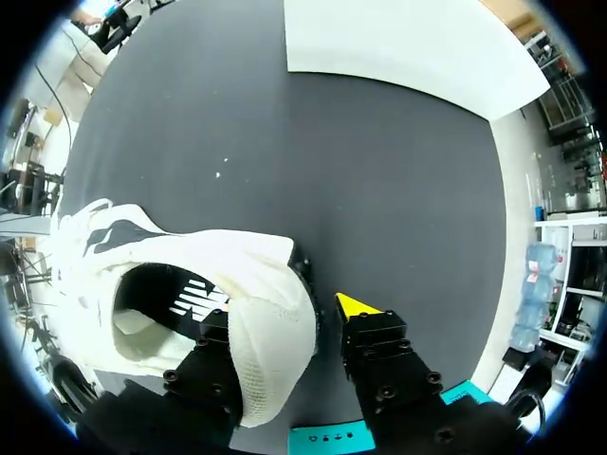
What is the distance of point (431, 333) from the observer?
16.1cm

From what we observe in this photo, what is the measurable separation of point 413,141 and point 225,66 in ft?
0.72

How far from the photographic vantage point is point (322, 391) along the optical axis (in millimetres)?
153

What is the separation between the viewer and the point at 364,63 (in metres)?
0.14

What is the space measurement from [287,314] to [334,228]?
0.314ft

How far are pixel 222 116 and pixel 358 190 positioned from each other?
0.467 feet

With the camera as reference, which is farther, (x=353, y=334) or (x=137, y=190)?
(x=137, y=190)

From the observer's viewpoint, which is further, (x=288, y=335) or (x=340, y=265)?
(x=340, y=265)

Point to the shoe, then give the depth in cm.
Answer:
(255, 313), 6.4 cm

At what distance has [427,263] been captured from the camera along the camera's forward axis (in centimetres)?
16.3

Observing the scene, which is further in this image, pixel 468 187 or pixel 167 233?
pixel 468 187

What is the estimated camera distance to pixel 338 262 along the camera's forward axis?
159 mm

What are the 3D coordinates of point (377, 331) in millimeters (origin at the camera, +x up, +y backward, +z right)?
(-49, -77, 33)

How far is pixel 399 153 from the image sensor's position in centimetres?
16.6

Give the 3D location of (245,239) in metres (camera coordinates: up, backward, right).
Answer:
(-0.011, -0.142, -0.044)

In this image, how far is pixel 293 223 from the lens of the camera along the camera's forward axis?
0.16 meters

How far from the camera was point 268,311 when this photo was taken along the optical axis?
0.07 m

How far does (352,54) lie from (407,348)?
0.22m
